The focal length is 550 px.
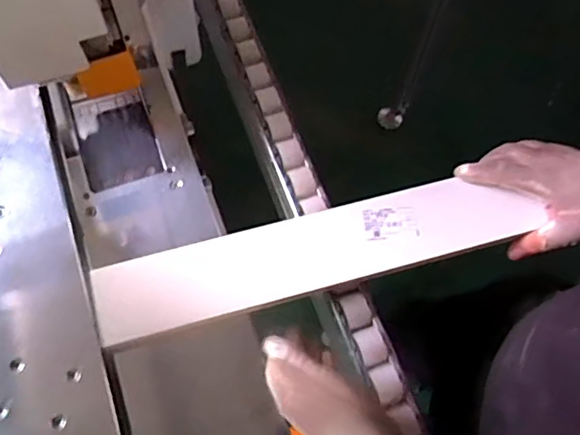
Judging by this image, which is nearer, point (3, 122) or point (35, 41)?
point (35, 41)

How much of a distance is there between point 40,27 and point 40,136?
12.9 centimetres

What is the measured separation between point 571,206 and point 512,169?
0.213 ft

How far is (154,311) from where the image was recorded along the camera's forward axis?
1.687 ft

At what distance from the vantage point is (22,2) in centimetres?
48.1

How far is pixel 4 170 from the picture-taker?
571mm

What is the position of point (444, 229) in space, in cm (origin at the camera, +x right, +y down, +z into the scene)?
(15.6, 1.2, 55.7)

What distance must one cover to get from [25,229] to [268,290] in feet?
0.818

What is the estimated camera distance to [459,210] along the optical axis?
565mm

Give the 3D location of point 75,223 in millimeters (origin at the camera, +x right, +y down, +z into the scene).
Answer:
(-220, 6, 561)

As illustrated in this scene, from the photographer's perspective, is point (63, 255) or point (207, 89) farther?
point (207, 89)

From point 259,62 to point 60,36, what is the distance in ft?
0.757

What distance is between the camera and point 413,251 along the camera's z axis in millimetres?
544

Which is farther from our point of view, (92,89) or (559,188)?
(92,89)

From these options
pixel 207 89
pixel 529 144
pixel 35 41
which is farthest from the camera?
pixel 207 89

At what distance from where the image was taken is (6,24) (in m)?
0.488

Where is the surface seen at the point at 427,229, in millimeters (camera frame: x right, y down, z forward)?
(138, 12, 556)

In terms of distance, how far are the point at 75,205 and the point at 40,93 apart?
0.473ft

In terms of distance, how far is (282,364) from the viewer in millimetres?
474

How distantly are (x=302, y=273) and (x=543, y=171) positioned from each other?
25.9cm

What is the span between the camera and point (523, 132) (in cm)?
224.1

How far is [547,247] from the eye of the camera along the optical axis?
54.8cm

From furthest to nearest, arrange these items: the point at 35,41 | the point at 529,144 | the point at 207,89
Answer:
the point at 207,89 → the point at 529,144 → the point at 35,41
